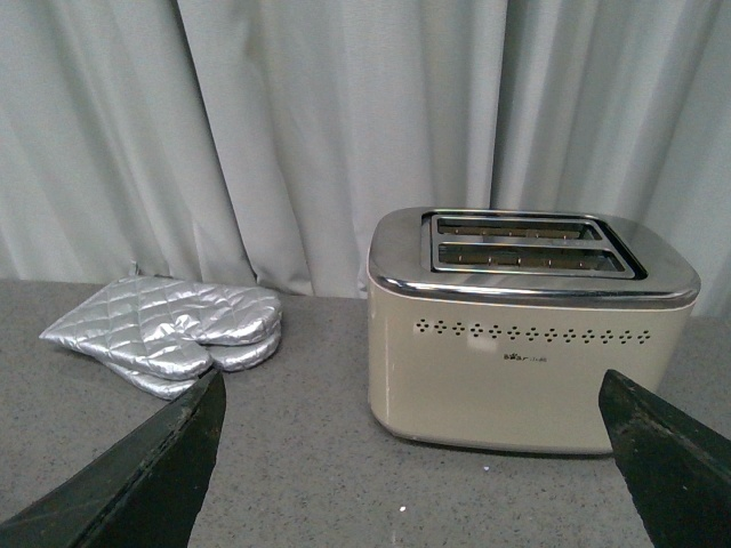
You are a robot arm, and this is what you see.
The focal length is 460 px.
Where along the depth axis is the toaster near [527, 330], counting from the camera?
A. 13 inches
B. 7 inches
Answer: A. 13 inches
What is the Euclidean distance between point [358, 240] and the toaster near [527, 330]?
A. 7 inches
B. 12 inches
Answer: B. 12 inches
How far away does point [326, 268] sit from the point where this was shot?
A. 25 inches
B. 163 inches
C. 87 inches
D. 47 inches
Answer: A. 25 inches
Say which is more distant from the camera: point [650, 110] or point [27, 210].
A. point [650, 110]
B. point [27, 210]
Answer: B. point [27, 210]
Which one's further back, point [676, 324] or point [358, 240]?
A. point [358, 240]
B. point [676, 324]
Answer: A. point [358, 240]
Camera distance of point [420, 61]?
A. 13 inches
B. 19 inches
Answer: B. 19 inches
